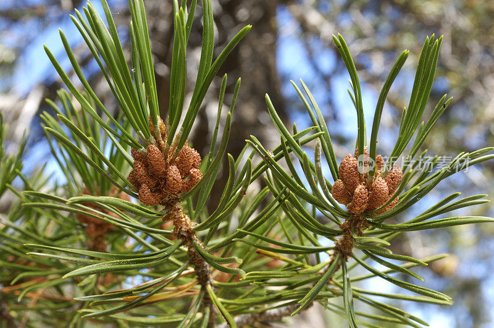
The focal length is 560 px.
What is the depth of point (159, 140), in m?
0.223
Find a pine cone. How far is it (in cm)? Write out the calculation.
Location: (349, 173)
Endpoints: (347, 154), (351, 193)
Apparent span = sqrt((351 - 347)^2 + (193 - 154)^2) = 39 px
Physical span ≈ 1.5 cm
Distance = focal length * physical span / apparent span = 560 * 1.5 / 39 = 21.5 cm
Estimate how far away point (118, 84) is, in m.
0.205
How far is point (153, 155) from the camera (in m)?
0.215
